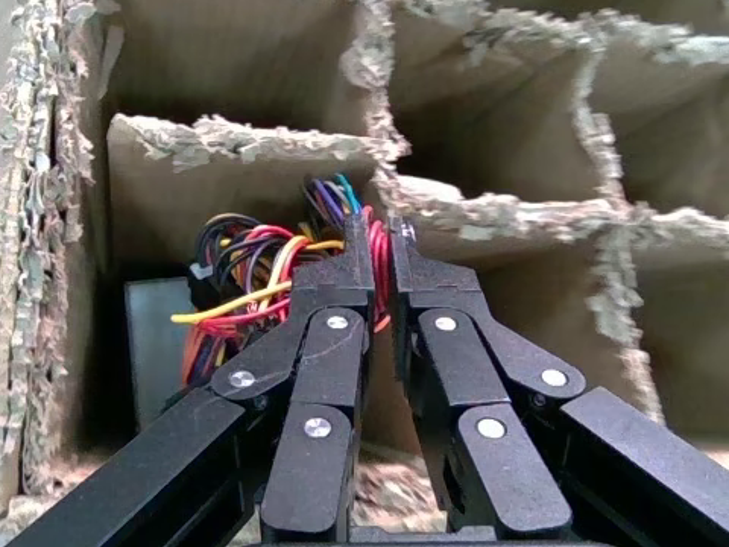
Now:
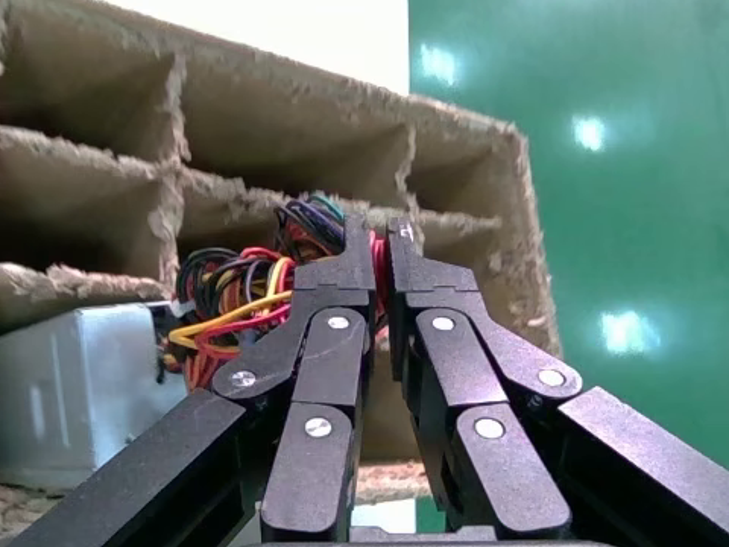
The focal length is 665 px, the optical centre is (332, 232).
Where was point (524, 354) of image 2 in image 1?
on the gripper
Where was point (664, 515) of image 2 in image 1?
on the gripper
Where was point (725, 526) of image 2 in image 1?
on the gripper
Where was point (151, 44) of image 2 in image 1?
out of view
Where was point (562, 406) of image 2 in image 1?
on the gripper
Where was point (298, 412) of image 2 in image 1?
on the gripper
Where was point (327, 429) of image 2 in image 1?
on the gripper
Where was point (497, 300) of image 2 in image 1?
out of view
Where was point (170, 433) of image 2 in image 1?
on the gripper
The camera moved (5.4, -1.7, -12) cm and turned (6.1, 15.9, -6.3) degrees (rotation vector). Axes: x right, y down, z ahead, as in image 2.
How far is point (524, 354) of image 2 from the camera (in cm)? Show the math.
In image 1: it moves with the camera, so can't triangulate
Depth by eye ≈ 10.6 cm
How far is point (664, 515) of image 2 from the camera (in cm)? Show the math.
In image 1: it moves with the camera, so can't triangulate
Depth by eye ≈ 8.0 cm
